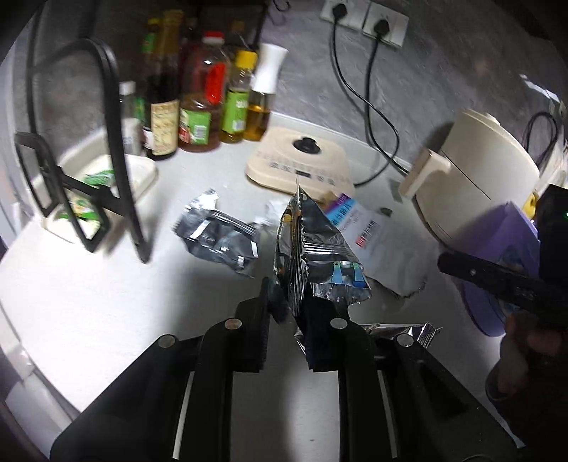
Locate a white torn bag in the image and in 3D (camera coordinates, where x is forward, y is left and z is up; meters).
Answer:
(387, 256), at (0.219, -0.114, -0.030)

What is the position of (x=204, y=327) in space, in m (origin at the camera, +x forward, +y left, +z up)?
(0.162, 0.066, -0.083)

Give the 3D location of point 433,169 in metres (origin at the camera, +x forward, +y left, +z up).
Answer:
(0.324, -0.278, 0.109)

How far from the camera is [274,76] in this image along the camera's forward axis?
346 mm

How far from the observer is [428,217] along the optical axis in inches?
14.34

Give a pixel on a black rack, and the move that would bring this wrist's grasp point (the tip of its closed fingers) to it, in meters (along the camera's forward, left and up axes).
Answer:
(109,149), offset (-0.029, 0.112, 0.086)

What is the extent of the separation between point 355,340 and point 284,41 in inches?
19.96

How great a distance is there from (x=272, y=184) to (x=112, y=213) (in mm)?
217

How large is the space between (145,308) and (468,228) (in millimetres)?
482

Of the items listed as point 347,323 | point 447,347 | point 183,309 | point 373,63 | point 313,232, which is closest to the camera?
point 347,323

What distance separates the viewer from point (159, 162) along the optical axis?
0.306 m

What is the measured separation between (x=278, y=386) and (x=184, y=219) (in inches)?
6.70

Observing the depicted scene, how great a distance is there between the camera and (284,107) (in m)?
0.443

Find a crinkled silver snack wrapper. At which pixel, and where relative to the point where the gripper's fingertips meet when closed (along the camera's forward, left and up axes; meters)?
[309,249], offset (-0.019, -0.013, 0.024)

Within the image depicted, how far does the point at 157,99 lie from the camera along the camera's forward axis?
23.9 centimetres

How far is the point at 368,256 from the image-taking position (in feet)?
0.697

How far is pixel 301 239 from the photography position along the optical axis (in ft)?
0.377

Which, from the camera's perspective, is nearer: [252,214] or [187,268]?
[187,268]

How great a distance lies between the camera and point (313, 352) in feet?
0.217
